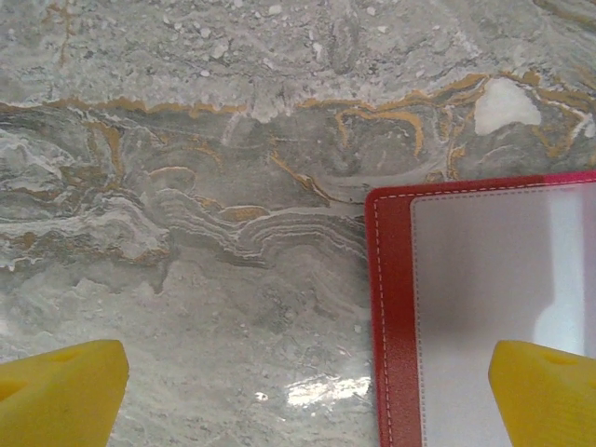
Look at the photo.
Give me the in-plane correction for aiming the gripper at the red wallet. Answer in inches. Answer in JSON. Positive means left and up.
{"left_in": -2.2, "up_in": 0.3}
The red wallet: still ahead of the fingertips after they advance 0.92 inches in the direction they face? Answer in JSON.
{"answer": true}
